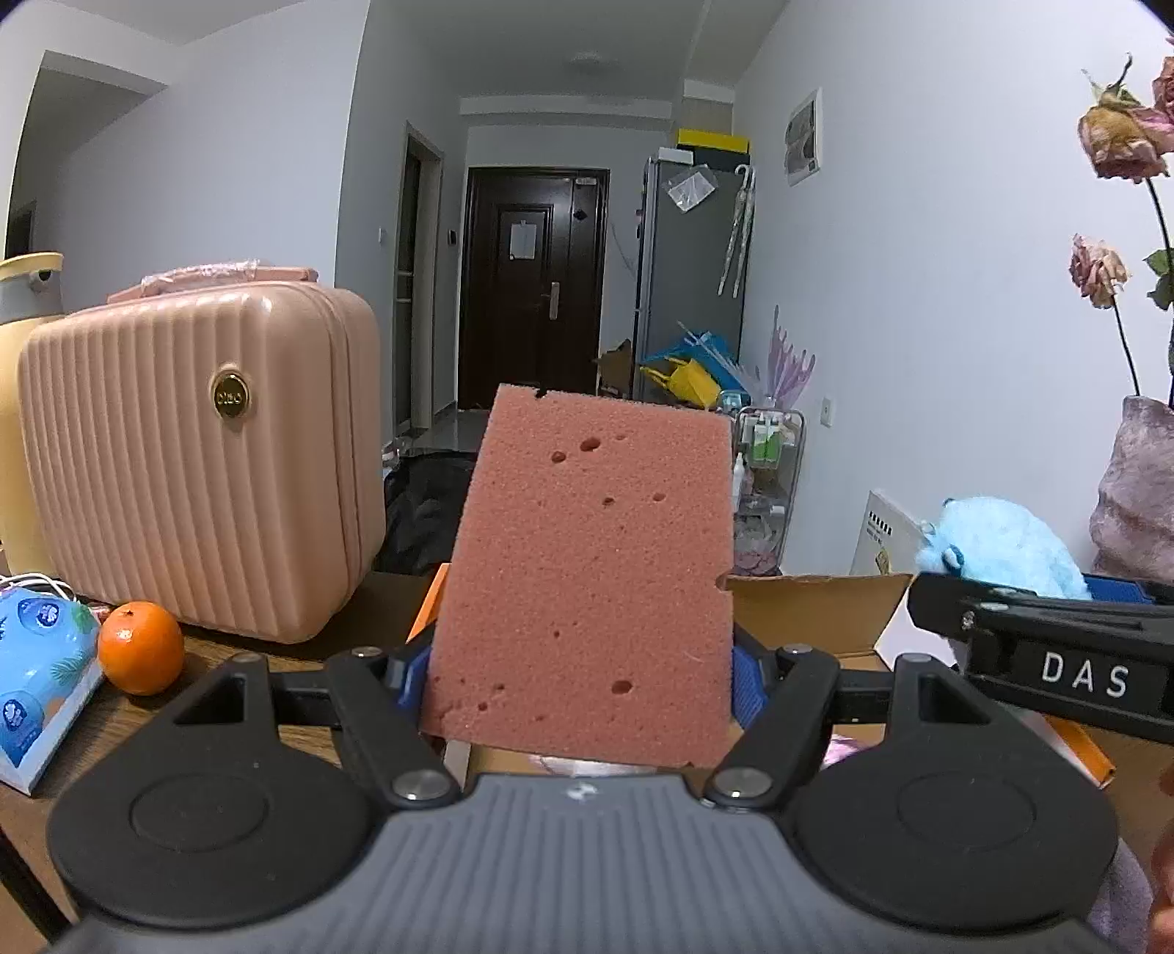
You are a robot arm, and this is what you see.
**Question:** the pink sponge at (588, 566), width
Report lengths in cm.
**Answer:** 6.6

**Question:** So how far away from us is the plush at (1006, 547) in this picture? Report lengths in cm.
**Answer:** 13.6

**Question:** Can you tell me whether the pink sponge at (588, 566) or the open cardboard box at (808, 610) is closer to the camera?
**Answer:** pink sponge

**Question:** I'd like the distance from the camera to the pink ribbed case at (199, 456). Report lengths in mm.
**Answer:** 267

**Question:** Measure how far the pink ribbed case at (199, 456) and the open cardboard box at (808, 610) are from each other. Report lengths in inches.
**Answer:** 15.8

